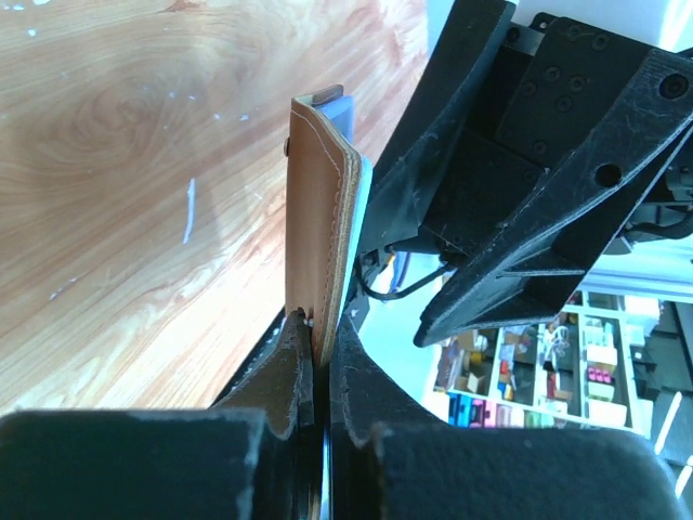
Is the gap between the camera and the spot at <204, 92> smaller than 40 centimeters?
Yep
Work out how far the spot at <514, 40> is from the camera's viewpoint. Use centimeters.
Roughly 19 centimeters
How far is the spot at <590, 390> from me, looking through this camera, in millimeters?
Roughly 4337 millimeters
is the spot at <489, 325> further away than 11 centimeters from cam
Yep
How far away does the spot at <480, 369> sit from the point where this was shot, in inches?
Roughly 179 inches
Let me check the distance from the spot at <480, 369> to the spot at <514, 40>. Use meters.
Roughly 4.66 meters
